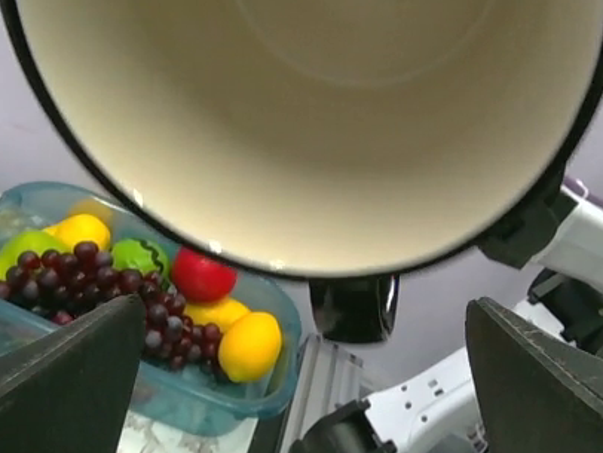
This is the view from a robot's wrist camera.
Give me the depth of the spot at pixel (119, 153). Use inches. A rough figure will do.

Approx. 4 in

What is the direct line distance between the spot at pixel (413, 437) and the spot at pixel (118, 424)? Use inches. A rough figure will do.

Approx. 16 in

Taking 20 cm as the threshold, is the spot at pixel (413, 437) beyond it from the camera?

Yes

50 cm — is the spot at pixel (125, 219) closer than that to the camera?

No

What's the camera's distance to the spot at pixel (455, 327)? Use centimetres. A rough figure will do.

Approx. 80 cm

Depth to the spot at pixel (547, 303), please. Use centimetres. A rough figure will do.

Approx. 52 cm

